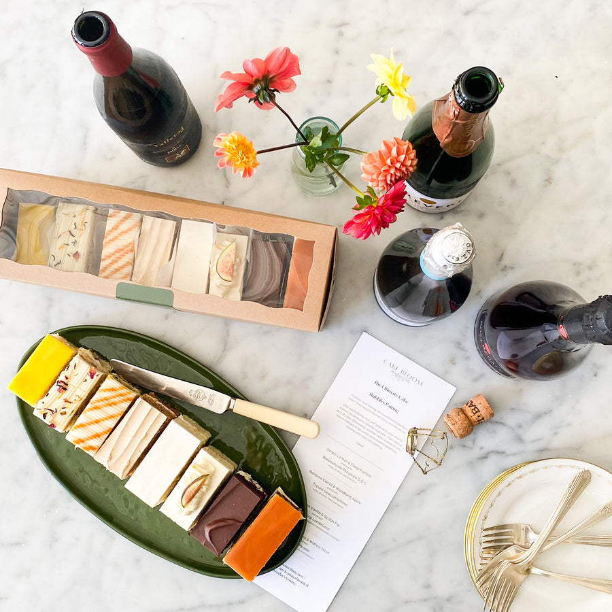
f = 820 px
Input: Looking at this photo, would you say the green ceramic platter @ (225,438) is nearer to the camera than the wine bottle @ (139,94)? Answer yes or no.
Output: no
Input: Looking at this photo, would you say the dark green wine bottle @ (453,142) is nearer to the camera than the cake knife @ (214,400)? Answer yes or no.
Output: yes
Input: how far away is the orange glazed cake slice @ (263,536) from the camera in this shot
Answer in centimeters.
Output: 72.1 cm or so.
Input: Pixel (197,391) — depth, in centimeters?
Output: Depth: 75.7 cm.
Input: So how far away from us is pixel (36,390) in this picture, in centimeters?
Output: 74.0 cm from the camera.
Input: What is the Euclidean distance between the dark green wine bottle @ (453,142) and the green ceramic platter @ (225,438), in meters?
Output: Approximately 0.346 m.
